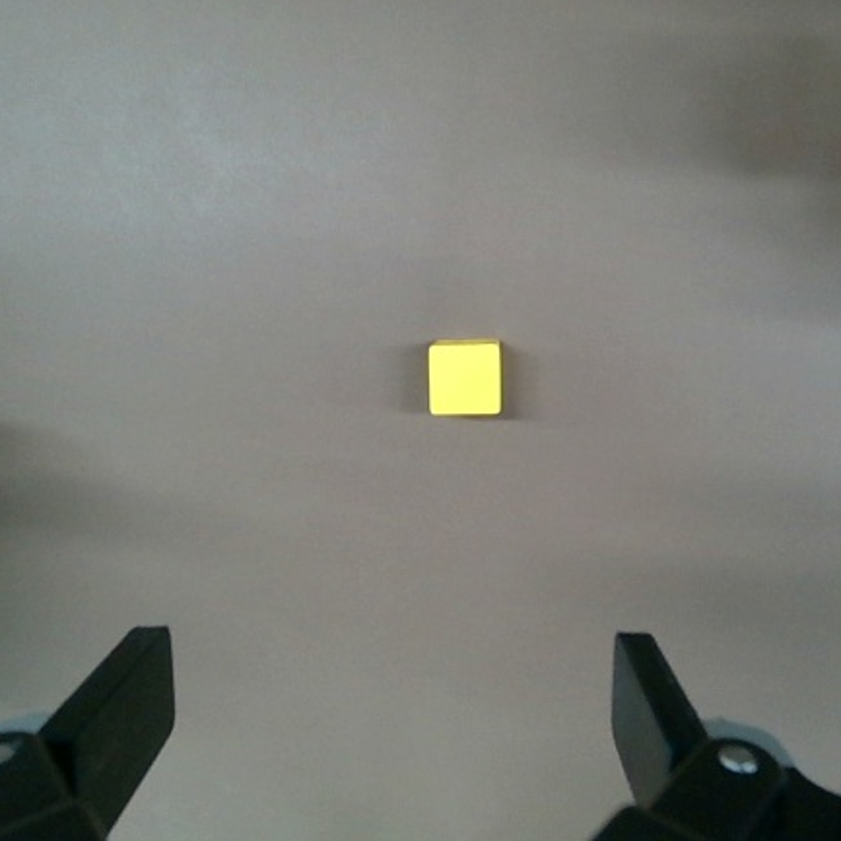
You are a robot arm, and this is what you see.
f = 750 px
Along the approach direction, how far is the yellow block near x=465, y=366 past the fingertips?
approx. 14.7 inches
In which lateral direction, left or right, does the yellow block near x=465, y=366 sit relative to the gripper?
right
